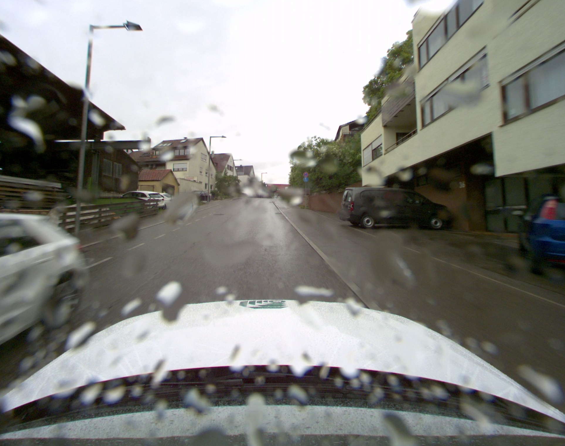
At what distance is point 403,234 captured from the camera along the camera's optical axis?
1071 cm

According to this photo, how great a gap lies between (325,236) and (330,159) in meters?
16.4

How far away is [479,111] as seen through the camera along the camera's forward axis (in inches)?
355

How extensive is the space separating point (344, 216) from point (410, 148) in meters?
4.55

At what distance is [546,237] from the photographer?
5.33 metres

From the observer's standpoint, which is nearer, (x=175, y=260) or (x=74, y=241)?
(x=74, y=241)

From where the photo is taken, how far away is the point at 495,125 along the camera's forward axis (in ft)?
27.6

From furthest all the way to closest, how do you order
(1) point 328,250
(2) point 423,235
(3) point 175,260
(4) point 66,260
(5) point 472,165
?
1. (5) point 472,165
2. (2) point 423,235
3. (1) point 328,250
4. (3) point 175,260
5. (4) point 66,260

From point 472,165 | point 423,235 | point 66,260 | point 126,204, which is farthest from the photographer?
point 126,204

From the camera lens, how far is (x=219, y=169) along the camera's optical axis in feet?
219

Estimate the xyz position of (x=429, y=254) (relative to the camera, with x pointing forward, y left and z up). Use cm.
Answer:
(696, -334, -67)

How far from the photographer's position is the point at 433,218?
42.6ft

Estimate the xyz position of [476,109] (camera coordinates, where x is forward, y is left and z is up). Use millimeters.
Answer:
(9156, -6043, 3543)

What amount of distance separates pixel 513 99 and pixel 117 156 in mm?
24961

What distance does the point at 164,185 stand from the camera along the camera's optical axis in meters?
29.8

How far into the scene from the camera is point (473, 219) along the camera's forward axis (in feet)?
41.5

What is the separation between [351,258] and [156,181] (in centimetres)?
2717

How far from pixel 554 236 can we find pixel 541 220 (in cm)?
31

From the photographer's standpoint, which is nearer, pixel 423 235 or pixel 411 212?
pixel 423 235

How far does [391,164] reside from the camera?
16.0 metres

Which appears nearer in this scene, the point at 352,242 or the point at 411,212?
the point at 352,242

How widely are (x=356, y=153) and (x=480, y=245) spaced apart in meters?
21.4

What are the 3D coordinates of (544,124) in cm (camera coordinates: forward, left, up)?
(694, -604, 228)
